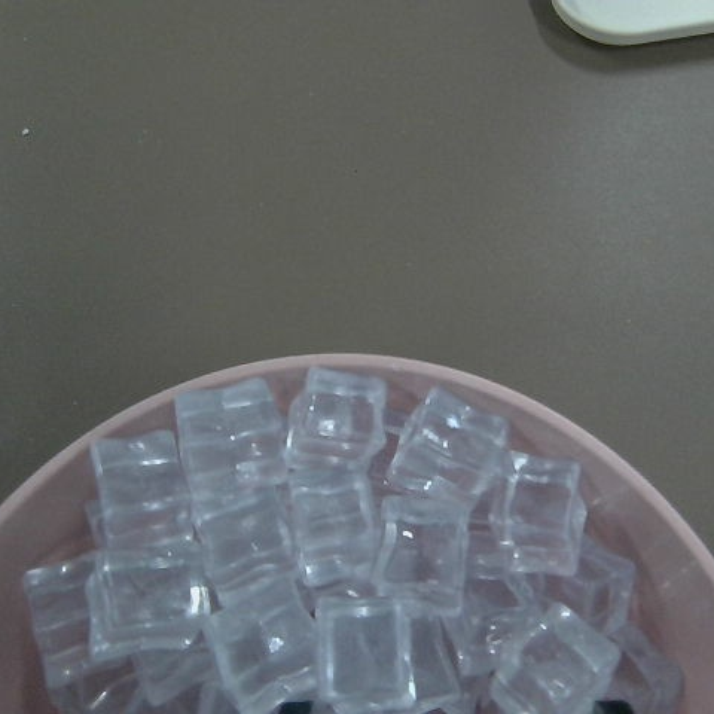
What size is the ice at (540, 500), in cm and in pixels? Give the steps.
True span ~ 2.9 cm
Edges: (530, 572), (546, 458)
Apparent span = sqrt((546 - 530)**2 + (572 - 458)**2) = 115 px
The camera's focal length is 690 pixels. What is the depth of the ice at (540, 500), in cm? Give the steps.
Distance = focal length * true span / apparent span = 690 * 2.9 / 115 = 17.4 cm
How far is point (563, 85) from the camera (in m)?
0.330
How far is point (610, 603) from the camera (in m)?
0.179
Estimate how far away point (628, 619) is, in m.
0.187
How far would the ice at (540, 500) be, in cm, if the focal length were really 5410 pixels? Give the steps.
Distance = focal length * true span / apparent span = 5410 * 2.9 / 115 = 136.4 cm
